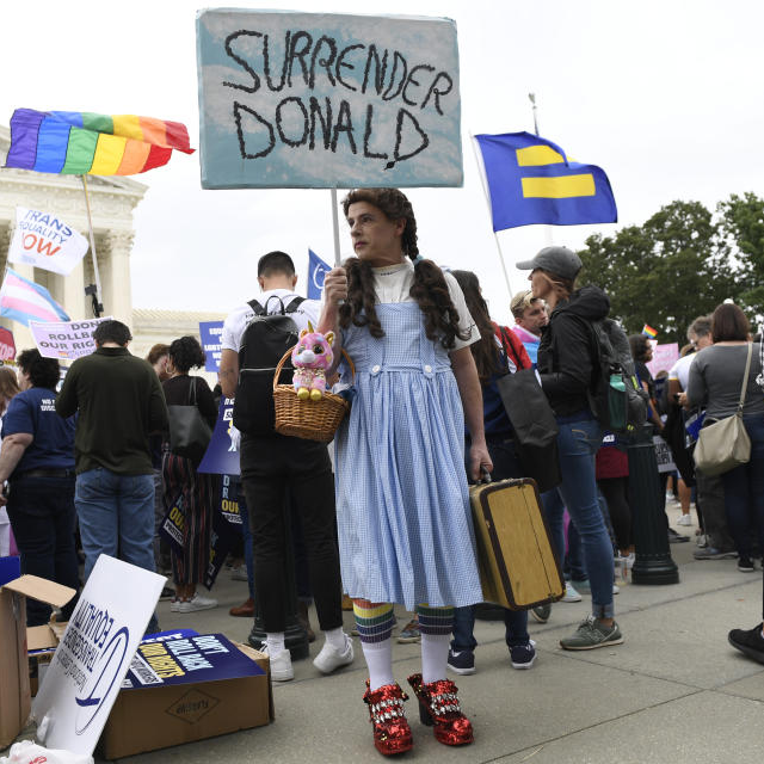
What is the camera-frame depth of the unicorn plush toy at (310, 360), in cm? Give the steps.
Opposite edges: (313, 329), (308, 399)
Physical size parallel to the image plane ≈ 23.6 cm
Apparent size = √((313 − 308)² + (399 − 329)²) = 70 px
Focal length ≈ 840 px
Depth = focal length × physical size / apparent size = 840 × 23.6 / 70 = 283.2 cm
